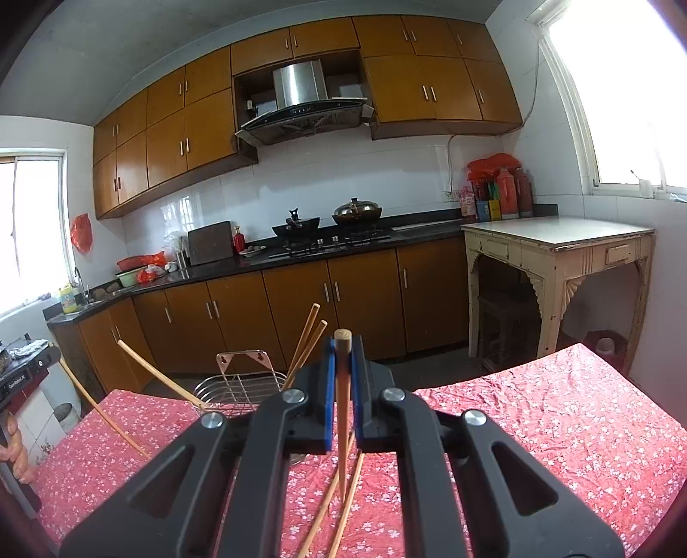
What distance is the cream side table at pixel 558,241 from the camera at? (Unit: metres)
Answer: Maybe 0.58 m.
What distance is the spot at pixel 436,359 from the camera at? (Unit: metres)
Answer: Maybe 1.52 m.
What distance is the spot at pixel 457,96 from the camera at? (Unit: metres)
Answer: Maybe 1.33 m.
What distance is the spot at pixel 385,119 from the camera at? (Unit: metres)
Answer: Maybe 1.40 m.
